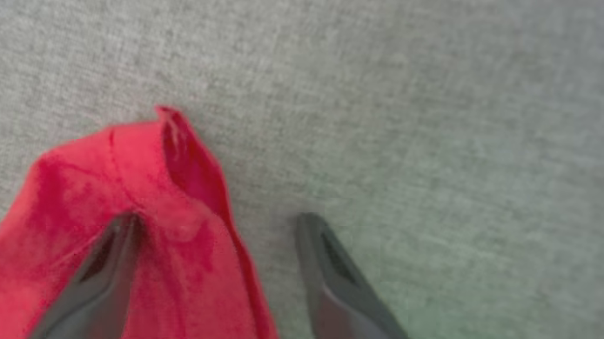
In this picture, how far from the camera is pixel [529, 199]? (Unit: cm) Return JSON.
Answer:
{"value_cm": 12.0}
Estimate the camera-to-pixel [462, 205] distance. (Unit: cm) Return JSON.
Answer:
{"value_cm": 11.9}
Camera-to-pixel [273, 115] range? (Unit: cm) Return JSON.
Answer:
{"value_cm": 11.5}
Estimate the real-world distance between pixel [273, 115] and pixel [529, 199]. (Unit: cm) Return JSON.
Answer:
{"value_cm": 6.8}
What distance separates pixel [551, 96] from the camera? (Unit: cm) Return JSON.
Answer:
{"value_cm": 11.8}
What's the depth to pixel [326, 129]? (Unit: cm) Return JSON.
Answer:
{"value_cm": 11.6}
